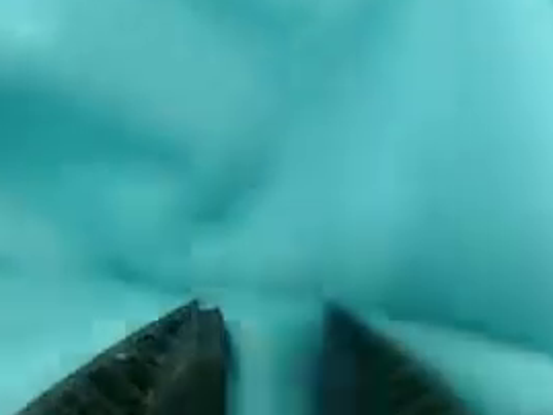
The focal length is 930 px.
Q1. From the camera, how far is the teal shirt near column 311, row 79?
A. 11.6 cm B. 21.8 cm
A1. A. 11.6 cm

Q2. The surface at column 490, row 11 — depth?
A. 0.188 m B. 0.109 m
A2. B. 0.109 m

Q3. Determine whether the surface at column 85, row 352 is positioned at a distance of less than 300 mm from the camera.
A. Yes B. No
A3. A. Yes

